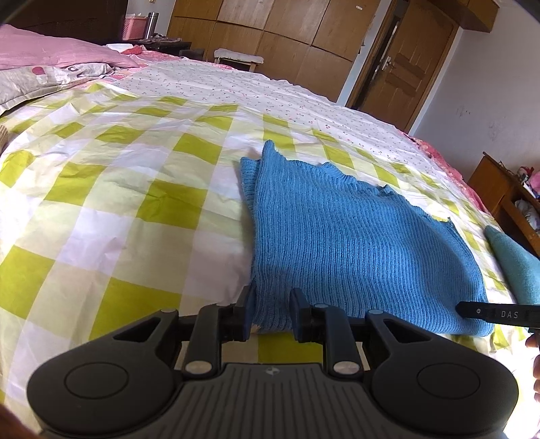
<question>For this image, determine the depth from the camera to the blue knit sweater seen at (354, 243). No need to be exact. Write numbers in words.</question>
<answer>Two hundred twenty-three millimetres.</answer>
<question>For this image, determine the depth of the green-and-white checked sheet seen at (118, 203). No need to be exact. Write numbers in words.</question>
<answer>One hundred eighty-nine millimetres.</answer>
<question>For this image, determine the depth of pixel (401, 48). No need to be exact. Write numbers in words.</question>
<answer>One thousand eight hundred thirty-six millimetres.</answer>
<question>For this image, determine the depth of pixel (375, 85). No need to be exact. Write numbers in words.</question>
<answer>Two thousand one hundred sixty-eight millimetres.</answer>
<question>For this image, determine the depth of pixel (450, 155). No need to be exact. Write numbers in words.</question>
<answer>Two thousand twenty-six millimetres.</answer>
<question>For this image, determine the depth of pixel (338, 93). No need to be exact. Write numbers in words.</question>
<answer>One thousand nine hundred eighty-four millimetres.</answer>
